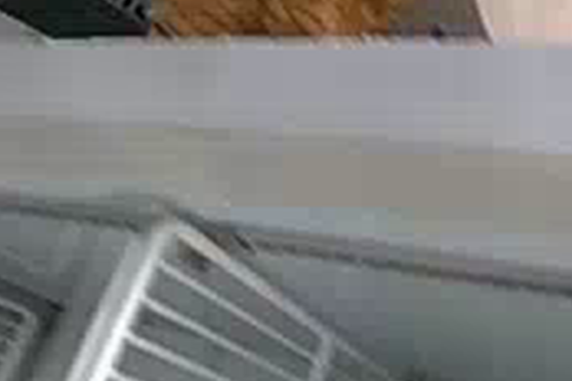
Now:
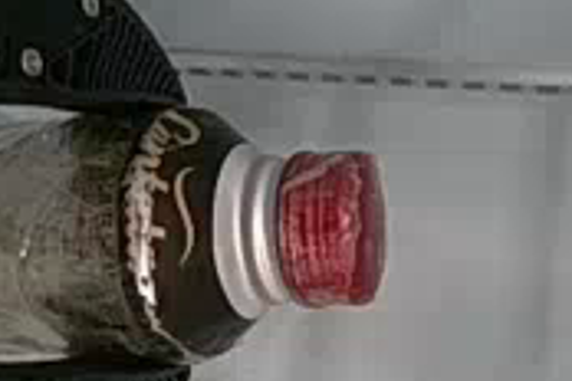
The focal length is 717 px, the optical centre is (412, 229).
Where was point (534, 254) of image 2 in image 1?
out of view
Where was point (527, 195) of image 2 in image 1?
out of view
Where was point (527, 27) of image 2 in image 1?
out of view
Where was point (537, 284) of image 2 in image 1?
out of view
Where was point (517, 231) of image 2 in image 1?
out of view
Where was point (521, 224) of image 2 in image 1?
out of view
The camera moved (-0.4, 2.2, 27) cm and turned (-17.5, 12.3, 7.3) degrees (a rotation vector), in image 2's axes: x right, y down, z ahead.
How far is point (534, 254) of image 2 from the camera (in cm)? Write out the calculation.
Match in image 1: out of view, so can't triangulate
Depth ≈ 29.3 cm
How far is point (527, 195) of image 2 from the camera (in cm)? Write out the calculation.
Match in image 1: out of view, so can't triangulate
Depth ≈ 29.5 cm
